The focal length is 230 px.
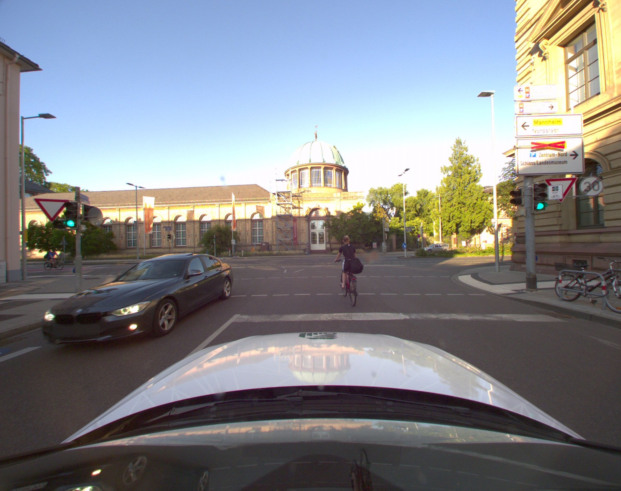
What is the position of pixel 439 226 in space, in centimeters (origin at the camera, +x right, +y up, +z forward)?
(2276, 309, 4235)

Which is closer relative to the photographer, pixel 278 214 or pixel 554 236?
pixel 554 236

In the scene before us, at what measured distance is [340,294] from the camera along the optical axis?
7172 millimetres

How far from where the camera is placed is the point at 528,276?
9.36 metres

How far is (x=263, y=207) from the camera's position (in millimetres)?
42207

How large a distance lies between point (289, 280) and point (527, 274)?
10.1 meters

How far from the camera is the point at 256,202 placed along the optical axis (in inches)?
1656

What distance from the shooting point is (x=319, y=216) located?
41.1 metres

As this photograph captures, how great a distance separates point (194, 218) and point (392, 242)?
36.4 m

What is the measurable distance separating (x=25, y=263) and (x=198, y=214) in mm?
32117

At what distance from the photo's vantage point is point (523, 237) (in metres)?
10.9

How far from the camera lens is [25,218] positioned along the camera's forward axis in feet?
40.5

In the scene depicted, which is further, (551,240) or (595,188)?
(551,240)

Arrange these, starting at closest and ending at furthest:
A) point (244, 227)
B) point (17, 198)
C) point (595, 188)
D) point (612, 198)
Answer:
1. point (595, 188)
2. point (612, 198)
3. point (17, 198)
4. point (244, 227)

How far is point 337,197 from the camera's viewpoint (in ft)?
133

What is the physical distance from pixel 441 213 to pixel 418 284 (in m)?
37.6

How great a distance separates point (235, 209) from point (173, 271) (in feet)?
126

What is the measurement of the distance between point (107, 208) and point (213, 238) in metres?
25.2

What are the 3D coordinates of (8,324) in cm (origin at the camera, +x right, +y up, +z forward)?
(-670, -172, 508)

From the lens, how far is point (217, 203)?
42.5 meters

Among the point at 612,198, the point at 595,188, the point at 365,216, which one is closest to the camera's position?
the point at 595,188

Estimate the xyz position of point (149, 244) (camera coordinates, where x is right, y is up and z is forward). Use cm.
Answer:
(-3118, -4, 4374)

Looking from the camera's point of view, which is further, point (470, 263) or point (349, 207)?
point (349, 207)
